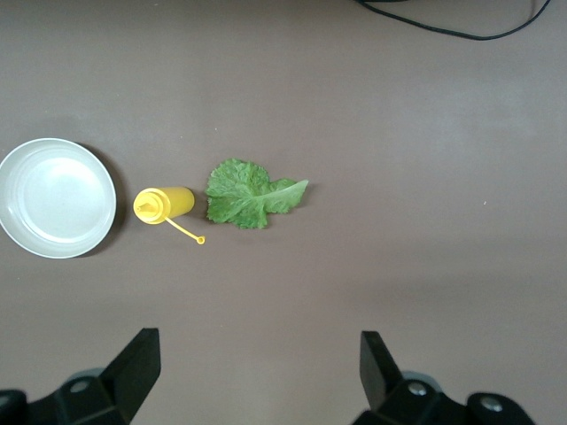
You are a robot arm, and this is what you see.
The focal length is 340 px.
Input: Depth estimate for the spot at x=151, y=235, please. (Unit: inches) Roughly is fine.
Output: 23in
Input: Length of the straight line joining the spot at x=453, y=154 and the spot at x=509, y=53, in inches? Roughly is fine.
Output: 7in
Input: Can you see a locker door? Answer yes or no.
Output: no
Input: Find the ruffled lettuce leaf. Give the pixel, then the depth in inches.
Output: x=248, y=193, 22in
Input: Find a glossy yellow squeeze bottle. Give the pixel, then the depth in inches.
Output: x=165, y=205, 17in
